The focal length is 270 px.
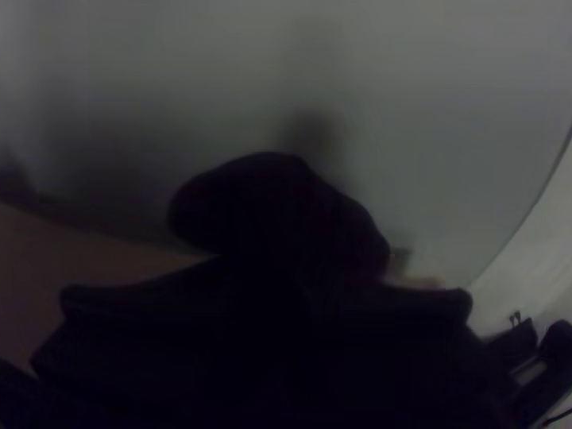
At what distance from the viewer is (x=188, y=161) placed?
1.239 ft

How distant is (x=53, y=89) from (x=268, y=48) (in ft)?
1.173

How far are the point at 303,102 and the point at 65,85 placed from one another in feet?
1.207

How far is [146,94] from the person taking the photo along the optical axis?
0.305 metres

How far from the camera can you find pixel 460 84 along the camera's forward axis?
10.89 inches

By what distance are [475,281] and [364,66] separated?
2.147ft

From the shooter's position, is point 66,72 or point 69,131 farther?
point 69,131

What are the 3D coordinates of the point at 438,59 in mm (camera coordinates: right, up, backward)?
(194, 183, -259)

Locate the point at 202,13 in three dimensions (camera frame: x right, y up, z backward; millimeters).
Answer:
(-93, 225, -235)

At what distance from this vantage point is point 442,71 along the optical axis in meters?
0.269

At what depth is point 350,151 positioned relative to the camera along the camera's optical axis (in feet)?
1.177

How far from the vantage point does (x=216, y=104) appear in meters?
0.317

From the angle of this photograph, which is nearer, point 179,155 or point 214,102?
point 214,102

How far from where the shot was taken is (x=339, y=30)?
0.816 ft

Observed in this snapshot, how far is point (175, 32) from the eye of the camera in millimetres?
250

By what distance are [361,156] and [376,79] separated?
11.0 cm
